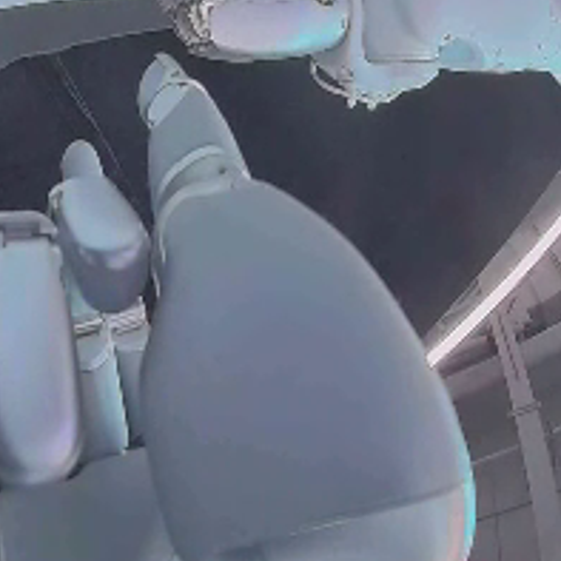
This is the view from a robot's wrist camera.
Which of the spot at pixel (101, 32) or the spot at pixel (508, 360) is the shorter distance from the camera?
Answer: The spot at pixel (101, 32).
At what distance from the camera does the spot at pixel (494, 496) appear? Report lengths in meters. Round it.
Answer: 2.4m.
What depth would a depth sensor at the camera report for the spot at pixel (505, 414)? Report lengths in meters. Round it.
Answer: 2.5m.
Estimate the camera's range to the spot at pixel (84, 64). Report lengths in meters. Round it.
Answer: 0.7m.
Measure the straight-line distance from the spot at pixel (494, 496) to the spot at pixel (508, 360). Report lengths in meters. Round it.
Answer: 0.8m.
